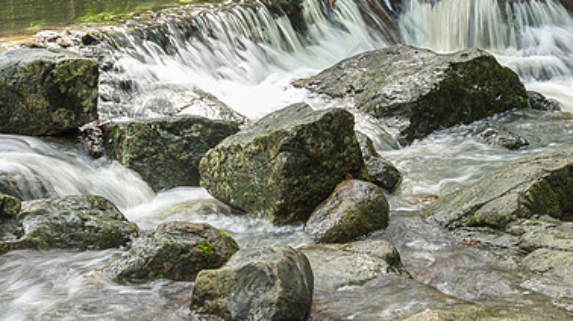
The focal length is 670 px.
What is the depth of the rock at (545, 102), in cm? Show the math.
Edge pixels: (528, 100), (561, 106)
Real size: about 38.0 cm
Size in the image = sqrt((561 - 528)^2 + (106 - 100)^2) = 34 px
Distance = focal length * real size / size in the image = 670 * 38.0 / 34 = 748.8 cm
